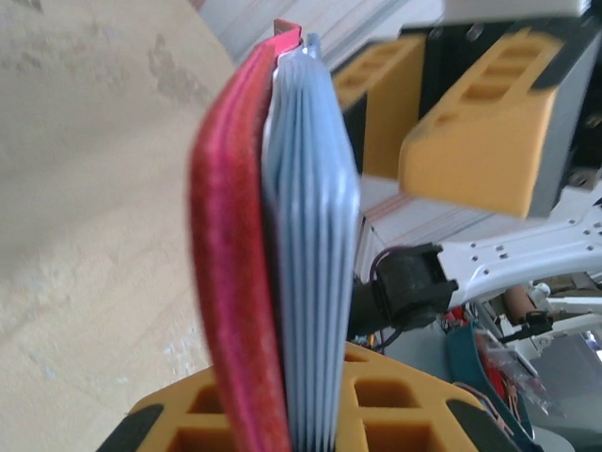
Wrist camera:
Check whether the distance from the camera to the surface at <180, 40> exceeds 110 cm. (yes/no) no
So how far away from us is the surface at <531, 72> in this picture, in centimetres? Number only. 9.9
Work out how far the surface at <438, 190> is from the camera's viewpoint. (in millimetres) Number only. 97
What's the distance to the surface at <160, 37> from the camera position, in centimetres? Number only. 47.5
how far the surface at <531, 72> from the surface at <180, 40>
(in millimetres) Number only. 518
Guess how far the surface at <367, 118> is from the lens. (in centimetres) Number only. 12.3
